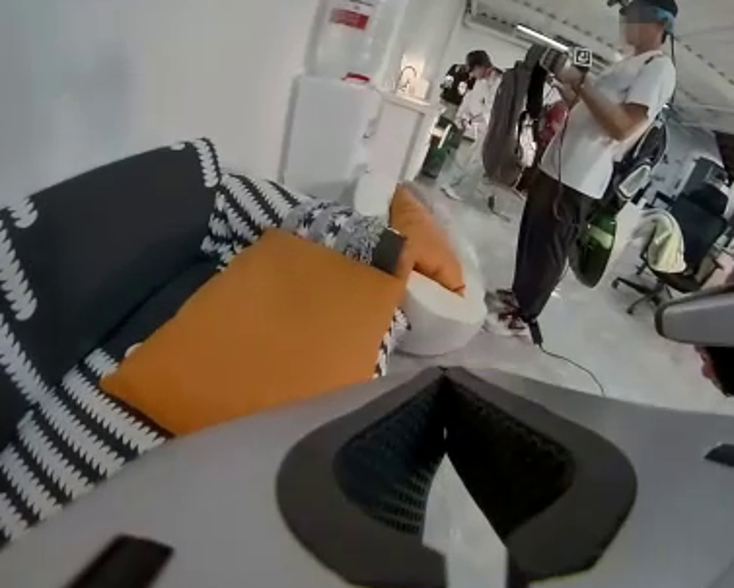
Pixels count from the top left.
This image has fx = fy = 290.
Input: The surface at x=279, y=156 closer than the surface at x=505, y=234? True or false?
Output: true
Input: If I drew a straight line from the surface at x=573, y=37 to the surface at x=394, y=137, how long would it be?
Output: approx. 4.29 metres
Input: I wonder if the surface at x=587, y=28 is further away from the camera than the surface at x=394, y=137. True or false?
Output: true
Input: What is the direct line distance between the surface at x=279, y=156 and the surface at x=645, y=106?
Output: approx. 1.40 metres
Input: Between the surface at x=645, y=106 and the surface at x=343, y=172, which is at greater depth?
Output: the surface at x=343, y=172
